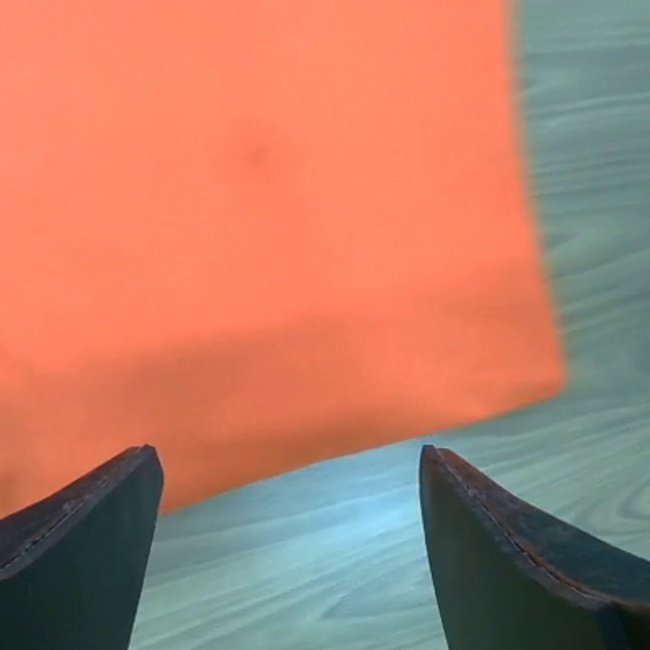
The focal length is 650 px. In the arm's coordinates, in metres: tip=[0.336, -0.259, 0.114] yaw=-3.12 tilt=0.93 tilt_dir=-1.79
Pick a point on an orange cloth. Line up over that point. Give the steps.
Orange cloth: pixel (219, 222)
Where the gripper would land: (211, 433)
Error right in the picture ≈ 0.003 m
Error up in the picture ≈ 0.083 m
Picture right, in the arm's axes = (cos(yaw), sin(yaw)) = (cos(-3.12), sin(-3.12)) = (-1.000, -0.022)
Picture up, in the arm's axes = (-sin(yaw), cos(yaw)) = (0.022, -1.000)
Move = error right · picture right + error up · picture up = 0.003 · (-1.000, -0.022) + 0.083 · (0.022, -1.000) = (-0.001, -0.083) m
Goal = tip + move = (0.336, -0.259) + (-0.001, -0.083) = (0.335, -0.342) m
Distance to move = √((-0.001)² + (-0.083)²) = 0.083 m
Already lined up (within 0.02 m)? 0.083 ≥ 0.02, so no
